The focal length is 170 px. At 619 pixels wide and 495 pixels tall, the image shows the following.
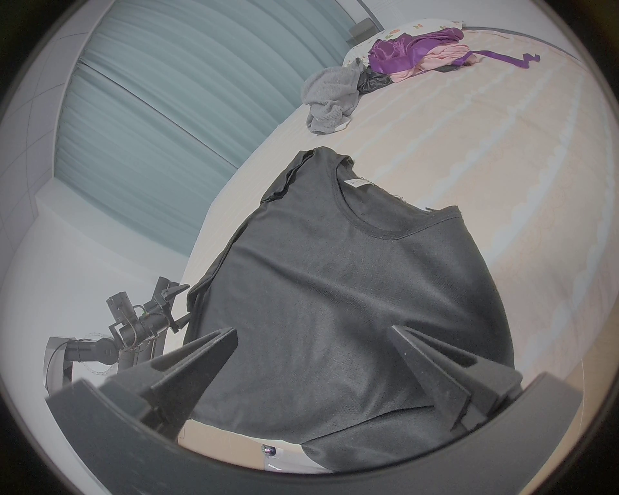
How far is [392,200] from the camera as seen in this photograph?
0.527ft

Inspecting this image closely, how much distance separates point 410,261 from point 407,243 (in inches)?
0.65

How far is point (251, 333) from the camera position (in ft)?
0.698

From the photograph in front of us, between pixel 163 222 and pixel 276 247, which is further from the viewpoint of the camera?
pixel 163 222

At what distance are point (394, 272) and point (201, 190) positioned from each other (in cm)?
197.3

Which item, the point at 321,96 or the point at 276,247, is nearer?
the point at 276,247

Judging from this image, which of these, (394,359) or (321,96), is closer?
(394,359)

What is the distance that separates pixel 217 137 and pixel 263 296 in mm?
1622

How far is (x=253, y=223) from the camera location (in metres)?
0.376

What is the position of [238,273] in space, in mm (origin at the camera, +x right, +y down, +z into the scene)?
(-142, 52, 319)

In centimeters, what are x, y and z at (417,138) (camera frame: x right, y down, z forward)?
(14.6, -14.7, 17.4)

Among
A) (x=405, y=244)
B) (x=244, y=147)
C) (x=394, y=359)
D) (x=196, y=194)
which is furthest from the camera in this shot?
(x=196, y=194)

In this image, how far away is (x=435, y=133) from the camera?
157mm

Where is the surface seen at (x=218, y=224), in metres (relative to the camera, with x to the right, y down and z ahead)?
(-0.405, -0.105, 0.687)

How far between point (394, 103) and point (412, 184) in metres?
0.237

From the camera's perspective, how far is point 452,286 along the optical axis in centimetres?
9.2

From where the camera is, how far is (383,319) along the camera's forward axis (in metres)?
0.117

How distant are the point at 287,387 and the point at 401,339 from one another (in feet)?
0.421

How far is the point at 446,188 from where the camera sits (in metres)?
0.128

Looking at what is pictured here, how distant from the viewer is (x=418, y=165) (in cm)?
15.9

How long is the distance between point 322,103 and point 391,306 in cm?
41.7

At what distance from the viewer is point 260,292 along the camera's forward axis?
24.3 centimetres

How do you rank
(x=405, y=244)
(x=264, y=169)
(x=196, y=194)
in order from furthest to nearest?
(x=196, y=194), (x=264, y=169), (x=405, y=244)
